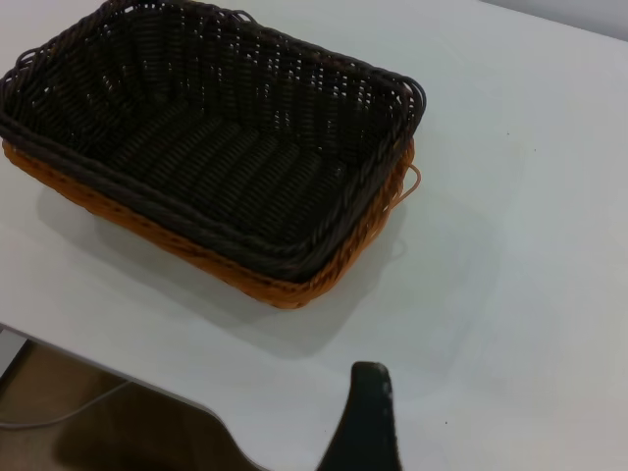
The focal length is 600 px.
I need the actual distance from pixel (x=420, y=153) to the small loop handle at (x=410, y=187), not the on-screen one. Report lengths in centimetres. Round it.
The vector from pixel (x=420, y=153) to the small loop handle at (x=410, y=187) has a length of 5cm.
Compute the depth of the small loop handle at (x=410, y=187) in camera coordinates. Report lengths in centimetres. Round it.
Seen from the camera, the small loop handle at (x=410, y=187) lies at a depth of 59cm.
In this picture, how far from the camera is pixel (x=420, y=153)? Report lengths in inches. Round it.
From where the picture was taken, pixel (x=420, y=153) is about 24in away.
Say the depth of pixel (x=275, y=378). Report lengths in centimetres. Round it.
From the viewpoint of this photo, pixel (x=275, y=378) is 48cm away.
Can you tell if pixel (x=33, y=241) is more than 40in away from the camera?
No
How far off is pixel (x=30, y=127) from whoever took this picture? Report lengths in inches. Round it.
The range from the camera to pixel (x=30, y=127) is 20in.
